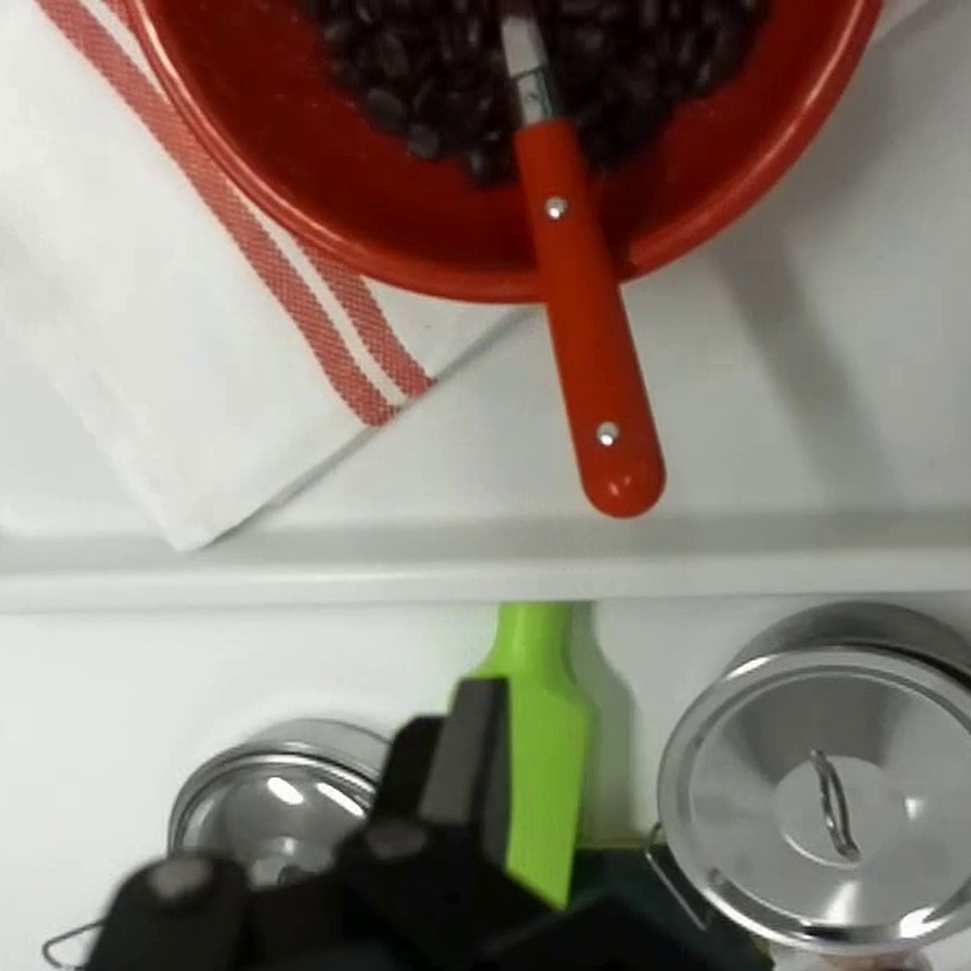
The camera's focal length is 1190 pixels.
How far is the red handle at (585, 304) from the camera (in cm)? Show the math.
Real size ≈ 9.0 cm
Edges: (547, 123), (631, 516)
Apparent size = √((631 − 547)² + (516 − 123)²) = 402 px
Depth = focal length × real size ÷ apparent size = 1190 × 9.0 ÷ 402 = 26.6 cm
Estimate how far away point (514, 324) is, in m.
0.340
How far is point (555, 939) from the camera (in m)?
0.095
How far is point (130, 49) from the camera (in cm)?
31.9
